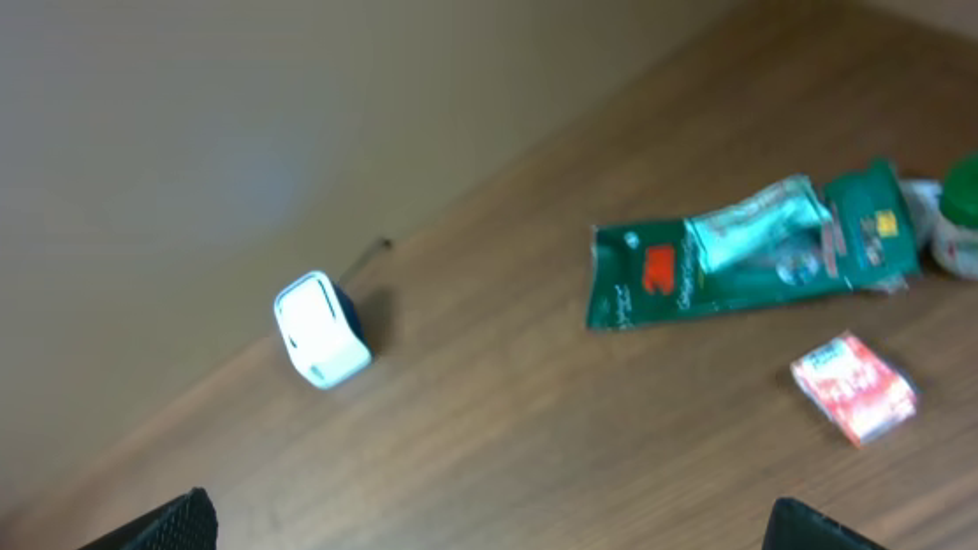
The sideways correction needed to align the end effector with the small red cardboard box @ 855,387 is 27.7 cm to the right.
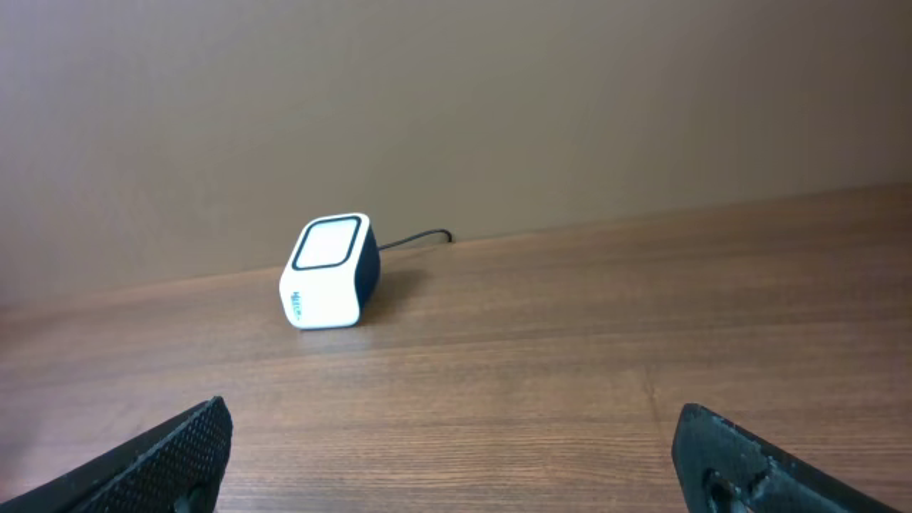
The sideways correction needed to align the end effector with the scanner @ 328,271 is 13.4 cm to the left.
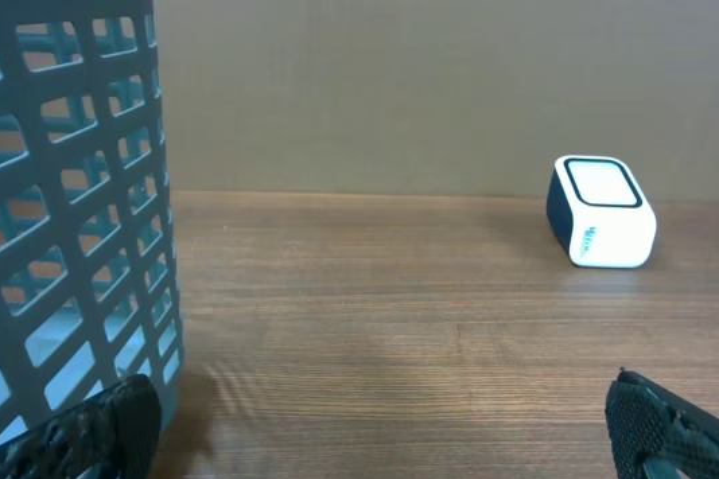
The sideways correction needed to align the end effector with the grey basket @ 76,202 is 11.4 cm to the left.
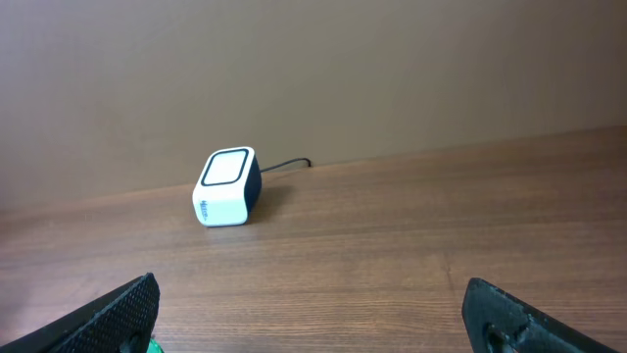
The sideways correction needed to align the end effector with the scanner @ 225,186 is 13.4 cm to the left.
